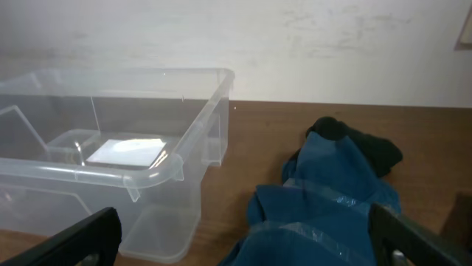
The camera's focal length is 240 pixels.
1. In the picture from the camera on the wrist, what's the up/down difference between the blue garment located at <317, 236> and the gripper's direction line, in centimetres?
down by 8.9
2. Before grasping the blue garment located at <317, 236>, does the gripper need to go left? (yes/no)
No.
